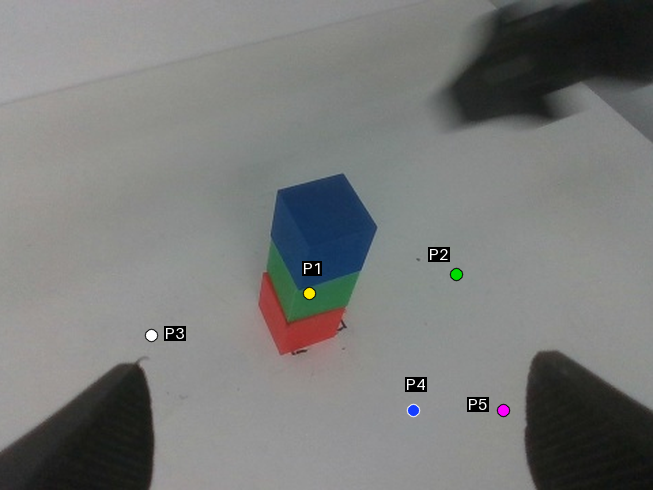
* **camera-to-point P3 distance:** 483 millimetres.
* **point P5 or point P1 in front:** Point P1.
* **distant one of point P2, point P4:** Point P2.
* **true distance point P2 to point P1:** 186 millimetres.
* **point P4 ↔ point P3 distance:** 212 millimetres.
